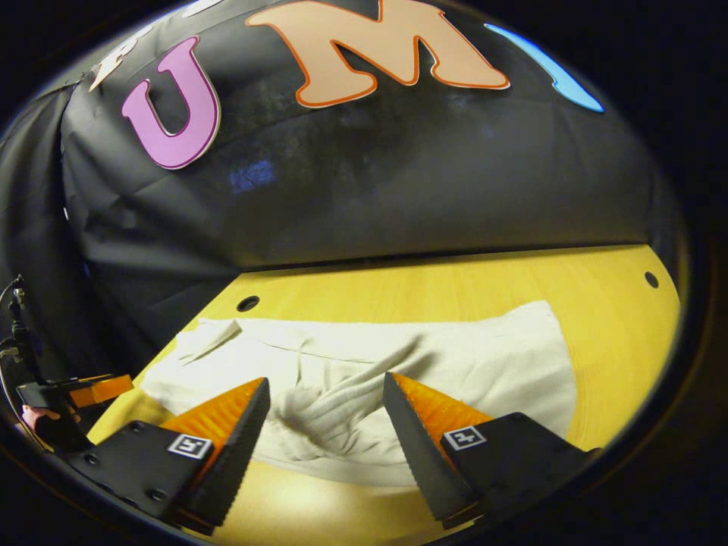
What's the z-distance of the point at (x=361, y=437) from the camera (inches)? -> 7.5 in.
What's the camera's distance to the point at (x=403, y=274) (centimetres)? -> 44.3 cm.
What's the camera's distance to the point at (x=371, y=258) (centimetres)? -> 51.7 cm.
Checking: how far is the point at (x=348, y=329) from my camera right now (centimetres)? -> 34.1 cm.
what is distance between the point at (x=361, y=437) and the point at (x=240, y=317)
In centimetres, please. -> 33.9 cm.
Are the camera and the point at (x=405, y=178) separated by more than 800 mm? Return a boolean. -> False
